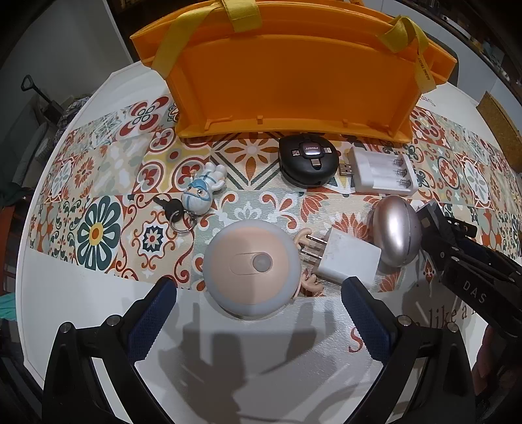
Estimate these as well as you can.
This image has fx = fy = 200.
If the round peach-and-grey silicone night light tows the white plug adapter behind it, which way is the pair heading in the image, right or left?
left

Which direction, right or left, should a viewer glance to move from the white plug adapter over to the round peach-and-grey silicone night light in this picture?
left

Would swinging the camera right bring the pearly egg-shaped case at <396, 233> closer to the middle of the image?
yes

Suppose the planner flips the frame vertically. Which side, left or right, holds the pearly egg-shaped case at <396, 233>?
right

